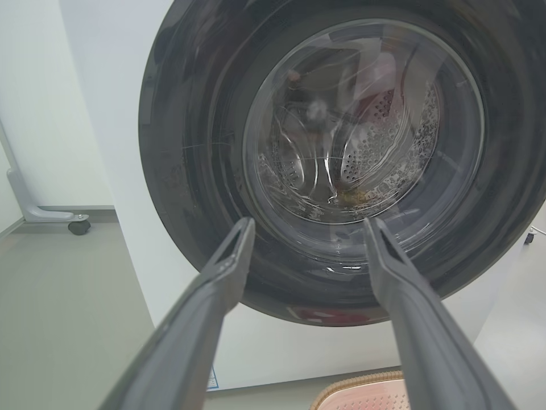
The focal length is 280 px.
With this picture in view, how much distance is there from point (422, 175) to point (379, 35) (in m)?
0.200

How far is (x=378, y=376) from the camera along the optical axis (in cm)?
42.4

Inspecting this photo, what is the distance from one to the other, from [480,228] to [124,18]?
483 millimetres

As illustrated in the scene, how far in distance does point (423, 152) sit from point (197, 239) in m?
0.321

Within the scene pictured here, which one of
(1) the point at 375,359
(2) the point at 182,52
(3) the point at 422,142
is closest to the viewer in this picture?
(2) the point at 182,52

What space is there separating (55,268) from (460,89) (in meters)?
1.138

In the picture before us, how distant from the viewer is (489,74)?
0.897 feet

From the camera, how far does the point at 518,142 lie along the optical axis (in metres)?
0.299

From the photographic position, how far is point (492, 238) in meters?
0.356

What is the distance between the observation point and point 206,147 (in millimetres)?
310

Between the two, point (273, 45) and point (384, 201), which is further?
point (384, 201)

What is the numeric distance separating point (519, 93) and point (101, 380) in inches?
33.56

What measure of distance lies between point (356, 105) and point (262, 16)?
0.475 ft

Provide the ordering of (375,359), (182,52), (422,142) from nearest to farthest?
1. (182,52)
2. (422,142)
3. (375,359)

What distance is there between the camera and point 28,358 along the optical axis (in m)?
0.638

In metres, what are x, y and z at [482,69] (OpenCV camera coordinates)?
(0.224, -0.147, 0.273)

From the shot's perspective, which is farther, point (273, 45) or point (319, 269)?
point (319, 269)

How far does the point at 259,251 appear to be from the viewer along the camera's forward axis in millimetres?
377

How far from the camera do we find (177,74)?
0.270 meters

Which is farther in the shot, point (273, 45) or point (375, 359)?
point (375, 359)

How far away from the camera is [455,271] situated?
37.8 centimetres

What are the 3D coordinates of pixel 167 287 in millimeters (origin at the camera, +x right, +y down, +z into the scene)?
(-151, 121, 417)

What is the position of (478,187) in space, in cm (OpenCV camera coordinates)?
(27.6, -2.4, 34.3)
